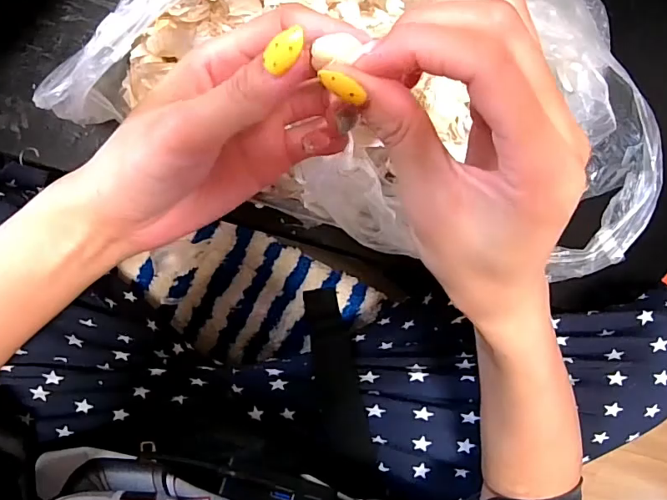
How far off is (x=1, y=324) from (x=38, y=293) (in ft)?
0.091

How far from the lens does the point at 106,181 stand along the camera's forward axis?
175mm

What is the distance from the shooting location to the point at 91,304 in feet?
1.128

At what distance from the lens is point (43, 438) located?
12.08 inches

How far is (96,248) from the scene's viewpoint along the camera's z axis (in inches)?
7.86

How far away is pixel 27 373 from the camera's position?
0.305 metres

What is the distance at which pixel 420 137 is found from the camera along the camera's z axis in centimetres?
15.3

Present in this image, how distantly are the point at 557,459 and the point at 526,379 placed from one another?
3.50 inches

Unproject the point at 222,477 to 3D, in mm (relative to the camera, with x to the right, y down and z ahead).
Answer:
(-62, 132, 272)

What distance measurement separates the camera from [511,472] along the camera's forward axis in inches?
10.94

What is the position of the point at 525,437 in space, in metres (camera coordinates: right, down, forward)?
(0.107, 0.096, 0.249)

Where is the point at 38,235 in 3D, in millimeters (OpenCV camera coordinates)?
(-122, -9, 190)

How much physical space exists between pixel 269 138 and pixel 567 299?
0.283m

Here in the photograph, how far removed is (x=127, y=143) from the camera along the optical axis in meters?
0.171

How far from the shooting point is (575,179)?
136 millimetres
